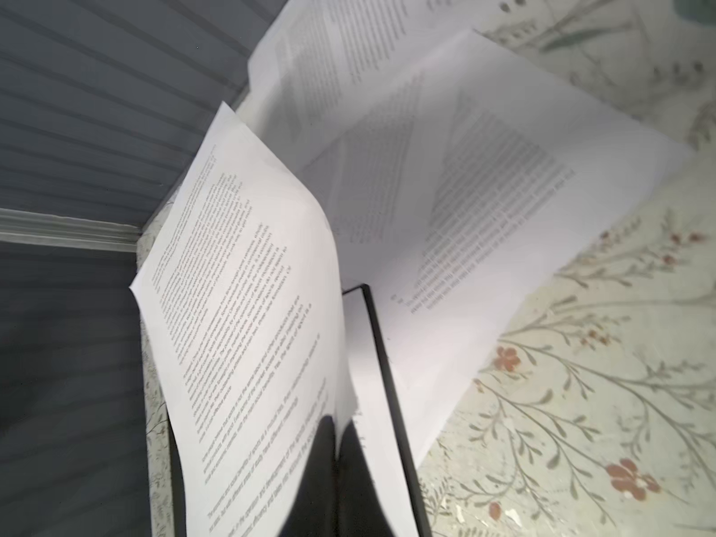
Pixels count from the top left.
Input: Along the viewing direction, how far away is the point at (300, 27) in millimetres? A rough figure will do.
Output: 353
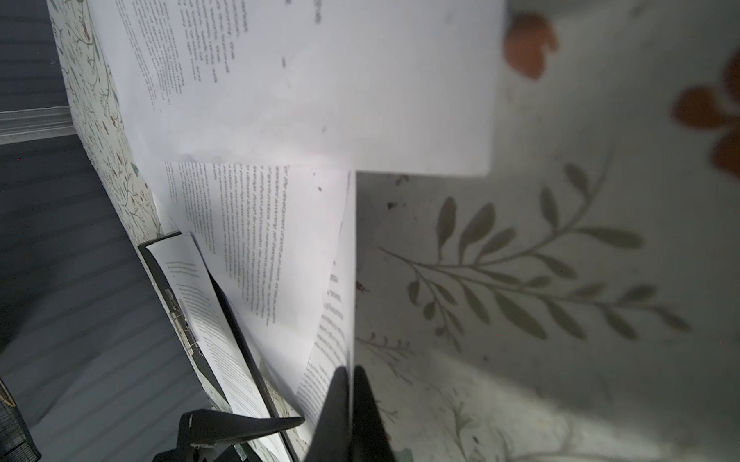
Input: Along the viewing direction, how far away is the point at (618, 35) in millimetres? A rough figure will do.
Output: 45
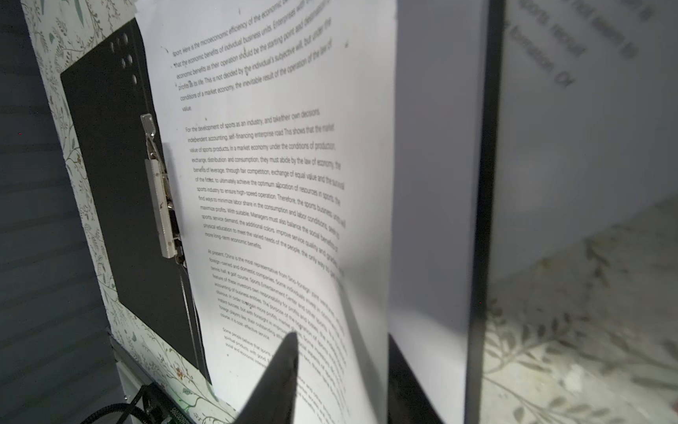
Input: Along the viewing direction, how far away is the point at (649, 390) in millimetres? A rough figure will do.
Output: 81
